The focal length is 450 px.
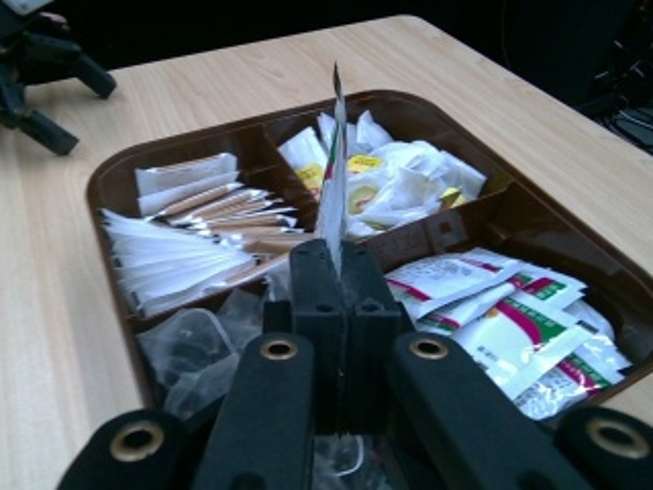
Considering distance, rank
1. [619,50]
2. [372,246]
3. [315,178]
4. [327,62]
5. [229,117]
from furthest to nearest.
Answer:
[619,50]
[327,62]
[229,117]
[315,178]
[372,246]

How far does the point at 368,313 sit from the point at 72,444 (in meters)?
0.21

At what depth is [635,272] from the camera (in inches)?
9.72

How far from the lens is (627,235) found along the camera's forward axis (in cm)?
35.8

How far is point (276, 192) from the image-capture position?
310 mm

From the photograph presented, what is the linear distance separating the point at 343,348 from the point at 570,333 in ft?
0.61

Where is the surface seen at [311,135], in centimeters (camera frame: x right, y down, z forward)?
(-1.2, -8.0, 32.5)

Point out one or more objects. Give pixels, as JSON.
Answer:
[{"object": "white sachet", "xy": [331, 162]}]

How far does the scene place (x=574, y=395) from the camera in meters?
0.22

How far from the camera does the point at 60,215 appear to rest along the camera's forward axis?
318 millimetres

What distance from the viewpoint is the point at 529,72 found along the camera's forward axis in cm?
149.9

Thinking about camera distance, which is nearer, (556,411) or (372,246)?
(556,411)

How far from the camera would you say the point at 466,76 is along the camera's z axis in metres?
0.51

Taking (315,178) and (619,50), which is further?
(619,50)

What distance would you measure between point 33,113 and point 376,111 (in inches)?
10.81

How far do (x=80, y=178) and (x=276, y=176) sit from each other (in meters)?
0.17

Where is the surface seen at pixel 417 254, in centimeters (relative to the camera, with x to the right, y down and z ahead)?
(5.8, 0.6, 29.1)

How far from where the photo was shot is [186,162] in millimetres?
299
